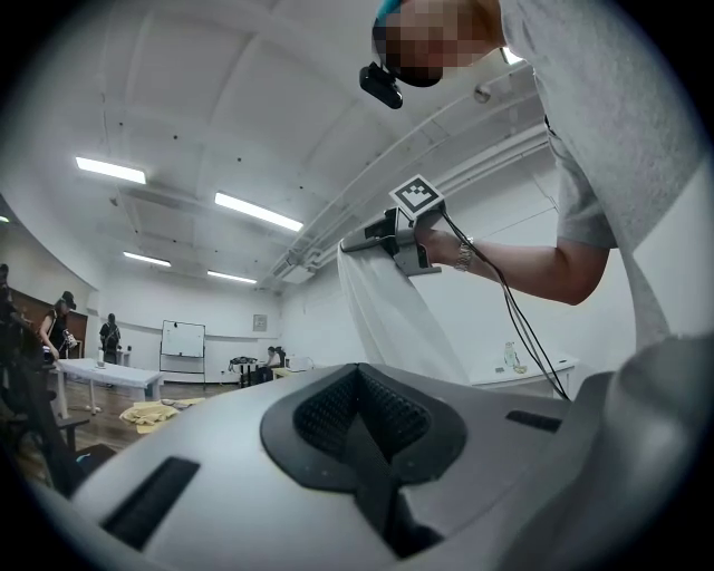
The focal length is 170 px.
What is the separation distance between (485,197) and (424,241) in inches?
96.25

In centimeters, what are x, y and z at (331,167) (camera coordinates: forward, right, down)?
(232.1, -39.4, -183.7)

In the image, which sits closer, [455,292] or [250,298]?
[455,292]

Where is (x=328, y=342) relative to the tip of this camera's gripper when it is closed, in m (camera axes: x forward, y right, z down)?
(3.384, -0.622, 1.217)

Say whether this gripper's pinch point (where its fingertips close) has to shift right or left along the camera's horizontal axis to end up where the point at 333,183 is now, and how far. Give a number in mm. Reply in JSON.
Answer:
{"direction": "left", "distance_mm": 414}

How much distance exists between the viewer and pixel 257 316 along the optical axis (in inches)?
205.02

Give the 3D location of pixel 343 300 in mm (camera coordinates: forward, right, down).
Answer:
(3405, -284, 332)

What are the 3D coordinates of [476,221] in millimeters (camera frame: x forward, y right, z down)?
(1838, 1557, -820)

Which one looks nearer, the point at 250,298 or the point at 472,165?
the point at 472,165

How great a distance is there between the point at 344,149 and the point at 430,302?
98.76 inches

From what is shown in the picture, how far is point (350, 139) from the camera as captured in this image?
194.1cm

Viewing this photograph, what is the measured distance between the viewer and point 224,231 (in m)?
2.993

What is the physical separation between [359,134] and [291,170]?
1153 millimetres

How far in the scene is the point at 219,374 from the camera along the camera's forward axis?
3.811m

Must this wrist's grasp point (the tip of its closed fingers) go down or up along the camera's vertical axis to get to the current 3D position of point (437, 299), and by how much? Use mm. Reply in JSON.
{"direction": "down", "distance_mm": 145}

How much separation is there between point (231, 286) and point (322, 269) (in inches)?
132.57

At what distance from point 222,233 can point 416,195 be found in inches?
166.91

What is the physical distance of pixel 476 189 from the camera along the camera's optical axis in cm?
185.6

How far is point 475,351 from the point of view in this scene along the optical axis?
161.4 cm

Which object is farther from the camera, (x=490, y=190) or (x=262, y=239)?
(x=262, y=239)

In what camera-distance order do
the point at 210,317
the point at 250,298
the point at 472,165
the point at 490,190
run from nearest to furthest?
the point at 472,165 < the point at 490,190 < the point at 210,317 < the point at 250,298

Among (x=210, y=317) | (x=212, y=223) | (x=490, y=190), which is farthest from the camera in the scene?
(x=210, y=317)

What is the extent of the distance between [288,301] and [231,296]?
6.273ft

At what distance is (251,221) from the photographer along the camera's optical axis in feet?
9.350

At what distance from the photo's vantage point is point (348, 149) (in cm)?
207.9

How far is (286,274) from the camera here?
3985 mm

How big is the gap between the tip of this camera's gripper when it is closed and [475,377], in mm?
1870
